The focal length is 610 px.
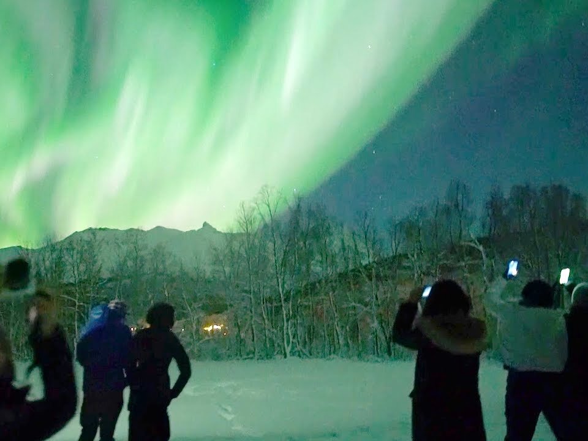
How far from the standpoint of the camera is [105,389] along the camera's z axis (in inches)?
203

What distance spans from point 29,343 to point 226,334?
47.5 meters

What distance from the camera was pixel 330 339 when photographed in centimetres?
4948

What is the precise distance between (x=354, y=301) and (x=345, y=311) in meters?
1.30

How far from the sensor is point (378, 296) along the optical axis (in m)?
46.7

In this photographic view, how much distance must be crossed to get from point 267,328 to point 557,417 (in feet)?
137

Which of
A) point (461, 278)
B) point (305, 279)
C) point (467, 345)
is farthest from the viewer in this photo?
point (305, 279)

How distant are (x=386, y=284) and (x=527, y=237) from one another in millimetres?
11182

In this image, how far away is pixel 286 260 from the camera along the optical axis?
49.2 metres

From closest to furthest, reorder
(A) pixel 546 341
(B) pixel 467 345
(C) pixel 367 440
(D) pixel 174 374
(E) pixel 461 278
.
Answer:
1. (B) pixel 467 345
2. (A) pixel 546 341
3. (C) pixel 367 440
4. (D) pixel 174 374
5. (E) pixel 461 278

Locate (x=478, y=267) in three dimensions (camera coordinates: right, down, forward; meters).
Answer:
(13.29, 3.37, 43.31)

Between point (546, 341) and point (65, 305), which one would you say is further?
point (65, 305)

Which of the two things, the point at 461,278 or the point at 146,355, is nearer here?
the point at 146,355

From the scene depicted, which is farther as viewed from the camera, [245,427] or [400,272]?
[400,272]

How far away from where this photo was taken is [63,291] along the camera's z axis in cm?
4518

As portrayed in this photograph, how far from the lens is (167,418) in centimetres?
524

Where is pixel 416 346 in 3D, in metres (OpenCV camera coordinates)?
(0.80, 0.83, 3.97)

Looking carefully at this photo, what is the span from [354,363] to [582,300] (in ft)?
54.7

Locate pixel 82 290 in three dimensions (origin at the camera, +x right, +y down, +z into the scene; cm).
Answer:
(-1777, 585, 5224)

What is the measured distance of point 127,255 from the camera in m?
57.5

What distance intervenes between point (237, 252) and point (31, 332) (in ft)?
152

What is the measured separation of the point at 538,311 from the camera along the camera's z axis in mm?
4556

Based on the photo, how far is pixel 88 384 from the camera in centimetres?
517
